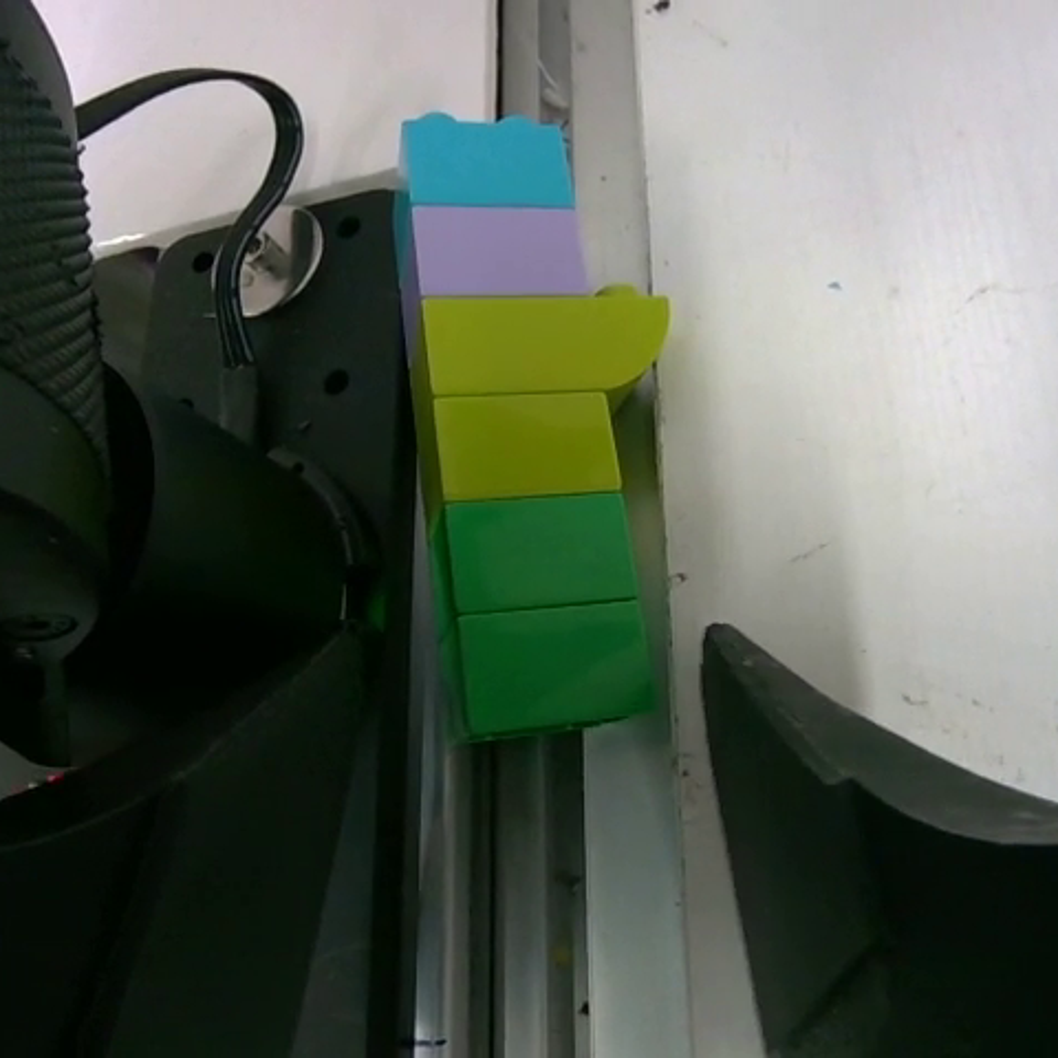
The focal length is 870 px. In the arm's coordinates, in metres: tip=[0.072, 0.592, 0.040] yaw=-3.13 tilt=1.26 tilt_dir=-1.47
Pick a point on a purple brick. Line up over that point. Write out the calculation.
Purple brick: pixel (477, 252)
Spot straight below the gripper: (531, 648)
Offset right in the image: about -0.005 m
Offset up in the image: about 0.072 m
Image right, in the arm's axes = (cos(yaw), sin(yaw)) = (cos(-3.13), sin(-3.13)) = (-1.000, -0.012)
Image up, in the arm's axes = (-sin(yaw), cos(yaw)) = (0.012, -1.000)
Move = offset right * image right + offset up * image up = -0.005 * (-1.000, -0.012) + 0.072 * (0.012, -1.000) = (0.006, -0.072) m
Target = tip + move = (0.072, 0.592) + (0.006, -0.072) = (0.078, 0.520) m
Length of the move = sqrt(0.006^2 + (-0.072)^2) = 0.072 m
Lined up already (within 0.02 m)? 0.072 >= 0.02, so no
